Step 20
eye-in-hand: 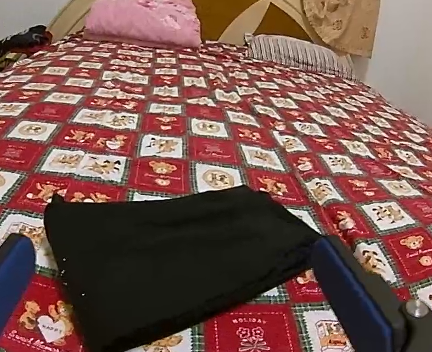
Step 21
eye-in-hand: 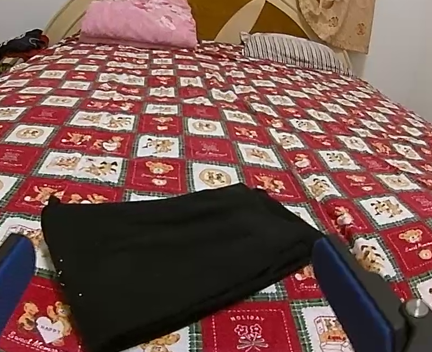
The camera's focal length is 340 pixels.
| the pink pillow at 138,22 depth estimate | 141.5 cm |
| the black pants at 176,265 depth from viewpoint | 31.4 cm |
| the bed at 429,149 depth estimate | 82.8 cm |
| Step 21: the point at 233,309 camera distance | 31.5 cm |
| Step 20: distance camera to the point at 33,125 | 56.3 cm |
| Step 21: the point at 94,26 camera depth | 137.8 cm |
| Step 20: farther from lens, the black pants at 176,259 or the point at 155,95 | The point at 155,95 |
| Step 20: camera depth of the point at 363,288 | 8.6 cm |
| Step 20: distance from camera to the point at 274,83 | 118.2 cm |
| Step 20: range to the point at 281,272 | 35.3 cm |
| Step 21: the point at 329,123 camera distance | 86.4 cm |
